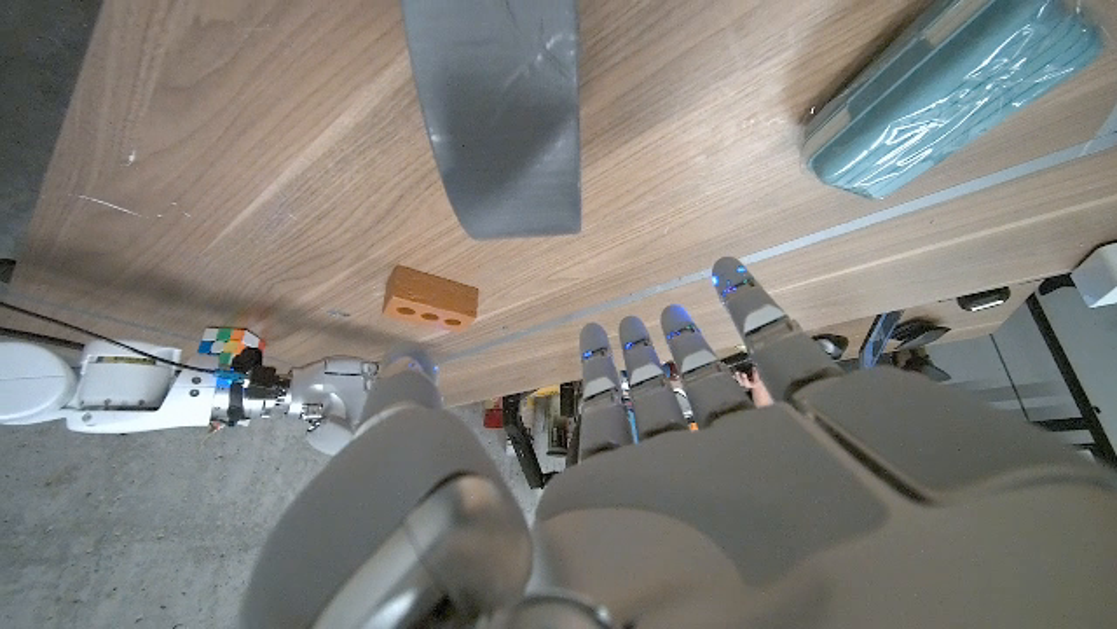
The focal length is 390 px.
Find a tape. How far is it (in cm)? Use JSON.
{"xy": [498, 105], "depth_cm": 12.4}
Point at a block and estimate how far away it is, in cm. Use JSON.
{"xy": [430, 299], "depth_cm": 45.0}
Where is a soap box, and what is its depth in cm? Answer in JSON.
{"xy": [938, 91], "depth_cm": 21.2}
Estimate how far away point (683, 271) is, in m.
0.46
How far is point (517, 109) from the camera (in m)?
0.12
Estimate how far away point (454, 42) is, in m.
0.12
